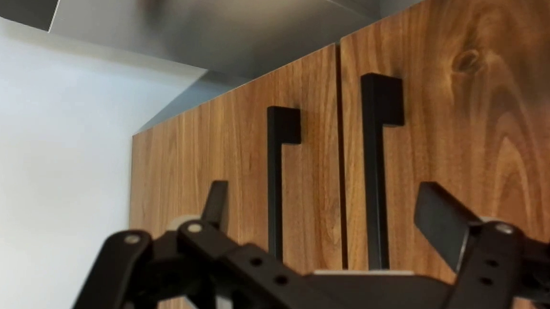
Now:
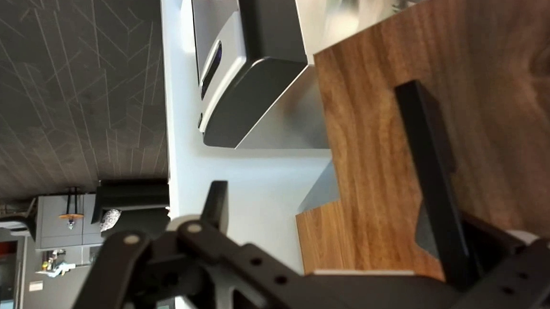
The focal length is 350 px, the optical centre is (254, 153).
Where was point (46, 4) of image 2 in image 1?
out of view
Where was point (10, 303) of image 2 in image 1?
out of view
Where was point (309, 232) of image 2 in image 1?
[140, 157]
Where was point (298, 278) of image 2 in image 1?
on the gripper
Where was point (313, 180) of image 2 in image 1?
[166, 100]
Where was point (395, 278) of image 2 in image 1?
on the gripper
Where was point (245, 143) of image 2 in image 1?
[62, 29]
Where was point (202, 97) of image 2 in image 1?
out of view
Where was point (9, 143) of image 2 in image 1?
out of view
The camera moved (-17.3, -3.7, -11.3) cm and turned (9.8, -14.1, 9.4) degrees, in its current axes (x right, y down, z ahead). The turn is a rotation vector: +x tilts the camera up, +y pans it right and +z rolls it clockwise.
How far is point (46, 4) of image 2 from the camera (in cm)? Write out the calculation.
Match in image 1: out of view, so can't triangulate
Estimated depth ≈ 197.8 cm
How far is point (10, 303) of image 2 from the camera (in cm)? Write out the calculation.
Match in image 1: out of view, so can't triangulate
Estimated depth ≈ 640.8 cm
